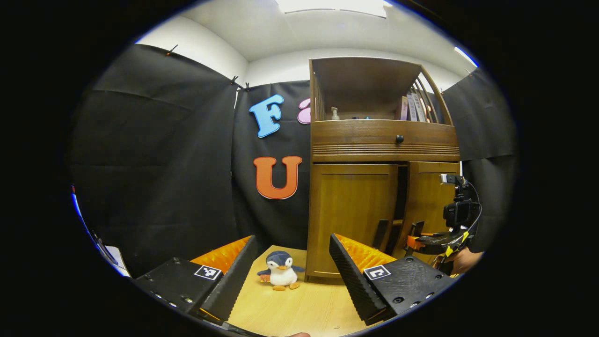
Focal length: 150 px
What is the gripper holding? The gripper isn't holding anything; its jaws are open.
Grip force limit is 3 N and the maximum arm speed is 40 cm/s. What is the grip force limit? 3 N
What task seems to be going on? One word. Grasping
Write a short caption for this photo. An open gripper faces a small plush penguin on a wooden table beside a brown cabinet.
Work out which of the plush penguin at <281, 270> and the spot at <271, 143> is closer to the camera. The plush penguin at <281, 270>.
